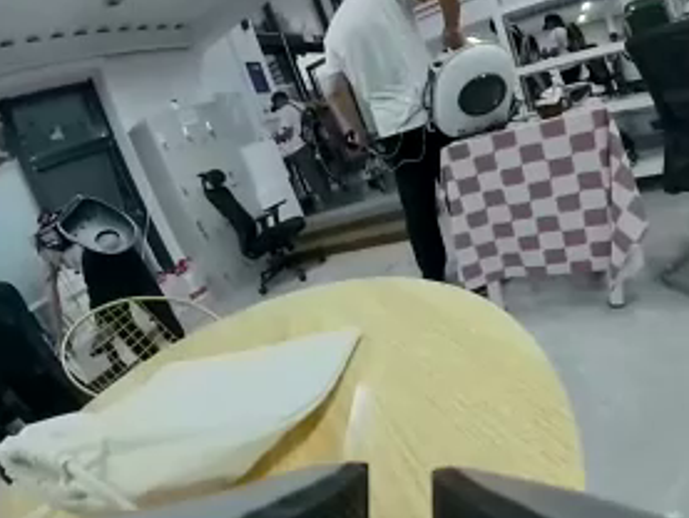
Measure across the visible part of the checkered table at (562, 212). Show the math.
Physical span ~ 75.1 cm
Endpoints: (444, 245), (637, 193)
Span in the image = sqrt((637 - 444)**2 + (245 - 193)**2) = 200 px
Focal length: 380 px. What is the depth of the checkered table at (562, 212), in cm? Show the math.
Depth = focal length * physical span / span in the image = 380 * 75.1 / 200 = 142.7 cm
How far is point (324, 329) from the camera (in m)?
0.415
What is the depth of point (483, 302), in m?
0.358
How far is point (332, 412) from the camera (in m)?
0.282
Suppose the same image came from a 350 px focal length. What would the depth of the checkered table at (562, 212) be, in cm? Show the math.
Depth = focal length * physical span / span in the image = 350 * 75.1 / 200 = 131.4 cm
